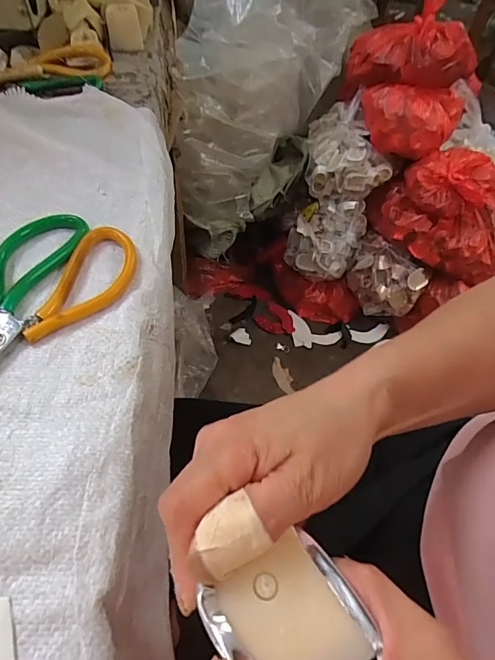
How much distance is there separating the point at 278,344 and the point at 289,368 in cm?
7.8

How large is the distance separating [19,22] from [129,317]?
15.94 inches

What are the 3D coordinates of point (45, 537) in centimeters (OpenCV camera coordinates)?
(-10.3, 10.6, 22.4)

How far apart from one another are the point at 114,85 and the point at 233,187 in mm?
516

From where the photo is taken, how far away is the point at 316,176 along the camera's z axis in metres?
1.036

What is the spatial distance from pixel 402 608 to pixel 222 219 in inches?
37.05

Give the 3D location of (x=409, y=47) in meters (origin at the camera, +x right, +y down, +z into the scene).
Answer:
(0.342, -0.597, 0.927)

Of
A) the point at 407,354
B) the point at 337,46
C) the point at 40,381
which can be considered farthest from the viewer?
the point at 337,46

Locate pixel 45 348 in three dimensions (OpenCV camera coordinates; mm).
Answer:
(-134, 13, 291)

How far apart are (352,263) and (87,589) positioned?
1020mm

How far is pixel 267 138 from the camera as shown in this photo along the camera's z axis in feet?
3.183

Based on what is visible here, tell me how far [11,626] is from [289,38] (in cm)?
103.6

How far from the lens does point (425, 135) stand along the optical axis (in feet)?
3.163

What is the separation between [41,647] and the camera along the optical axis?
0.199 meters

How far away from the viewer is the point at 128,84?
49.7cm

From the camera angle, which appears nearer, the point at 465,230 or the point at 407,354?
the point at 407,354

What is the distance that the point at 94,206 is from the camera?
1.226ft

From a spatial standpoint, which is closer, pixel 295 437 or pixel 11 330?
pixel 295 437

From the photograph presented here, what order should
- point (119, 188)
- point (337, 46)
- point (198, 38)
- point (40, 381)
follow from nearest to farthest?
1. point (40, 381)
2. point (119, 188)
3. point (198, 38)
4. point (337, 46)

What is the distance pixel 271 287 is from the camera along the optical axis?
49.34 inches

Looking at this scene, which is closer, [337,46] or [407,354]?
[407,354]

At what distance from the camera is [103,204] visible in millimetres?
375

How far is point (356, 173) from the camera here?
1.018m
